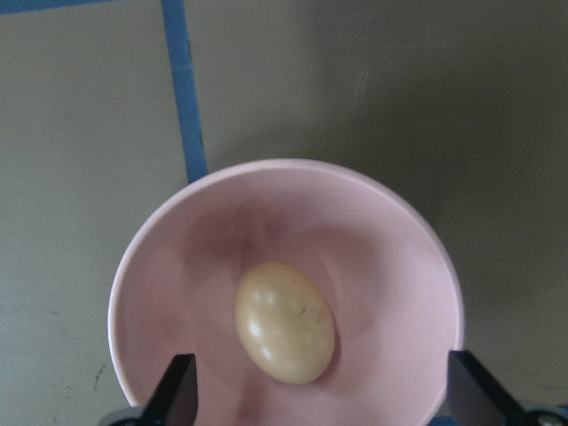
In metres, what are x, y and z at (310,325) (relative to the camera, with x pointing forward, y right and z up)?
(0.188, 0.010, -0.052)

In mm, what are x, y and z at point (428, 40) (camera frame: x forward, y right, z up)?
(187, 64, 78)

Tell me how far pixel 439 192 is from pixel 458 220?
0.017 meters

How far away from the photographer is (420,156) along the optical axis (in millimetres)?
197

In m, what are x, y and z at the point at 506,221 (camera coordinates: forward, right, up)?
(0.203, 0.108, -0.005)

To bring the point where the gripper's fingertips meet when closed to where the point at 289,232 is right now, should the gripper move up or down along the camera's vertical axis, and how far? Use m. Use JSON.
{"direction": "up", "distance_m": 0.049}

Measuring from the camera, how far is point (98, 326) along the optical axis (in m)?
0.214

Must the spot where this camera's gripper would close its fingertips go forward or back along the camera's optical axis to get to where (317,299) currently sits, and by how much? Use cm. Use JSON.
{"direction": "forward", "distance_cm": 3.0}

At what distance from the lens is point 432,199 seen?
7.92 inches

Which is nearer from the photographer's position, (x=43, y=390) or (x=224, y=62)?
(x=224, y=62)

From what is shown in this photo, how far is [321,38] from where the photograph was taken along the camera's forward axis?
7.36 inches

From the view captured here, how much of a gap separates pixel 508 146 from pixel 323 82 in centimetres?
9.4

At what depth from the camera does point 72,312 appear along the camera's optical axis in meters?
0.212

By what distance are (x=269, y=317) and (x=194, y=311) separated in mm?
37

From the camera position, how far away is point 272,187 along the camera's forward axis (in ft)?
0.544

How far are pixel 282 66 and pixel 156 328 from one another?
13.0 cm

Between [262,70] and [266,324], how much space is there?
0.116m

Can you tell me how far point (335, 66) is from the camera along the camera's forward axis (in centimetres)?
18.9

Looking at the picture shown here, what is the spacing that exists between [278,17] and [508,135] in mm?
121

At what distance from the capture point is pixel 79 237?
20.4cm

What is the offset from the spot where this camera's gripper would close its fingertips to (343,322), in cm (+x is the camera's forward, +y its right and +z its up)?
(4.4, 1.6, 0.4)

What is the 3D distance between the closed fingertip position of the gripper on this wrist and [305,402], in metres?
0.046

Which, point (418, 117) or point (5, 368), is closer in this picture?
point (418, 117)

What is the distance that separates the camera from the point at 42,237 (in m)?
0.204
